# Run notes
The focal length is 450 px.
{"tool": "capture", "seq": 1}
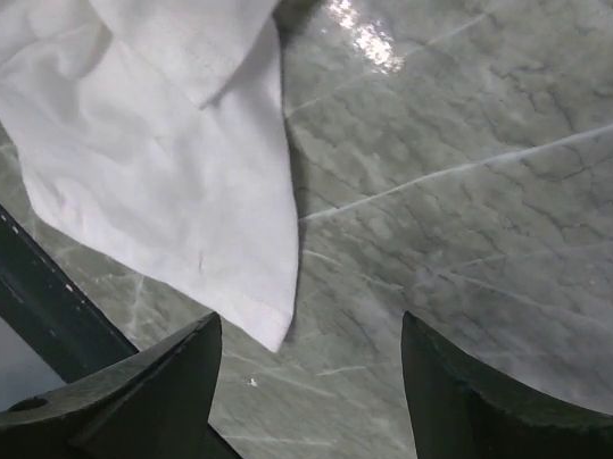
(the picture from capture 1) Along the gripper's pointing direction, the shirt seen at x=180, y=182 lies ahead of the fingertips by 3.1 in.
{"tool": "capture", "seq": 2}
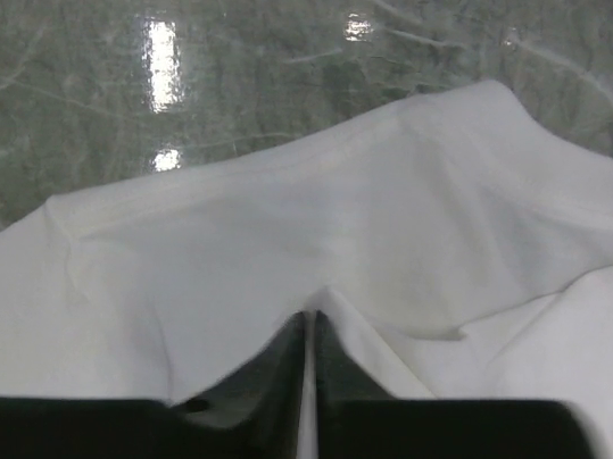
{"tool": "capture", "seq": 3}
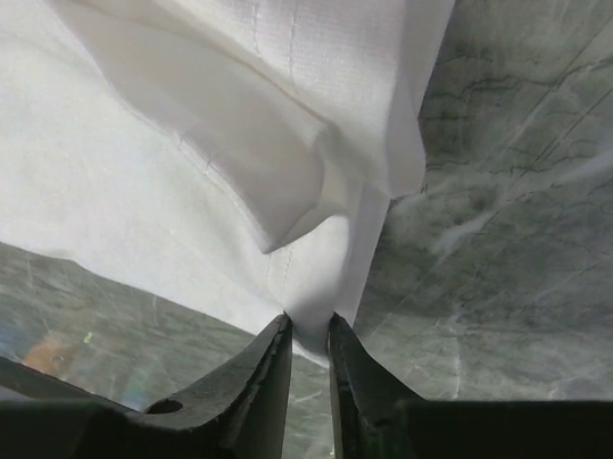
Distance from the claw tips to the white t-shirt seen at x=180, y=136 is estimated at 3.4 in.
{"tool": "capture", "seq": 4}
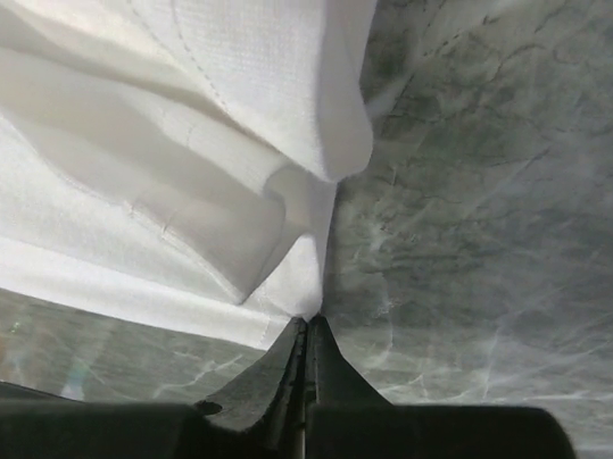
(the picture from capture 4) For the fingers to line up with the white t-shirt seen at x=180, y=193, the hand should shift 0.8 in to the left.
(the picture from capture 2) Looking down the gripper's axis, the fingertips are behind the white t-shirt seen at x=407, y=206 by 1.6 in.
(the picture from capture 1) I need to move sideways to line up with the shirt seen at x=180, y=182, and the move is 2.4 in to the left.
